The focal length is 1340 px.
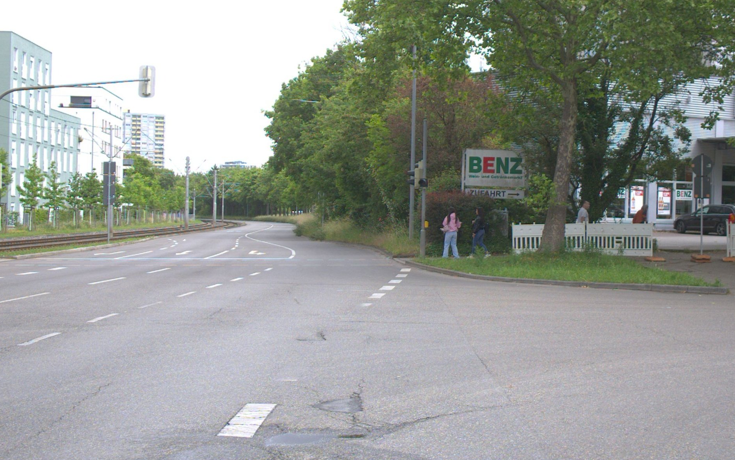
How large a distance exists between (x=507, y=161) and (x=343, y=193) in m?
34.1

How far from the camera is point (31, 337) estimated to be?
51.6ft

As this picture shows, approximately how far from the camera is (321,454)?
8339 millimetres

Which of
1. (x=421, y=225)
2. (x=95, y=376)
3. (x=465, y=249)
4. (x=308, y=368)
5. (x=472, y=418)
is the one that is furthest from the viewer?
(x=421, y=225)

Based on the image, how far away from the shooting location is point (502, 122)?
140 feet

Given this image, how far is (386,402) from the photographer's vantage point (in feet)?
35.0

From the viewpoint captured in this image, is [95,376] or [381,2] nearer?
[95,376]

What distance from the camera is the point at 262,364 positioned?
13231 millimetres

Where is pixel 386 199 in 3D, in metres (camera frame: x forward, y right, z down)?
(60.25, 0.85, -1.37)

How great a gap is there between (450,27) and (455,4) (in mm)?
784

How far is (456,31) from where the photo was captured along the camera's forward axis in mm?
38258

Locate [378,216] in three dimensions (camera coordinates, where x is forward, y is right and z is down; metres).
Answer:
(67.93, 0.58, -0.68)

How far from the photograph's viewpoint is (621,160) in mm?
43508

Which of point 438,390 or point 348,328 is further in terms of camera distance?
point 348,328

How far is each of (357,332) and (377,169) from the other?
3911 centimetres

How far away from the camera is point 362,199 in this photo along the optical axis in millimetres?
69553

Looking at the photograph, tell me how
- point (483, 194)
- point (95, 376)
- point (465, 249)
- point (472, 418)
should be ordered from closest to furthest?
point (472, 418) < point (95, 376) < point (465, 249) < point (483, 194)

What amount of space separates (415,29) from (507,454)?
2480 centimetres

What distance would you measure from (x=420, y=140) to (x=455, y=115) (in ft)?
5.22

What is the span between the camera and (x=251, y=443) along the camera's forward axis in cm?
863

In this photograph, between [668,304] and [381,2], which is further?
[381,2]

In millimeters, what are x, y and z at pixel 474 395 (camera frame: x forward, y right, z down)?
(11202, 893, 1374)

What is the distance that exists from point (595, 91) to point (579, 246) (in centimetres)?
587
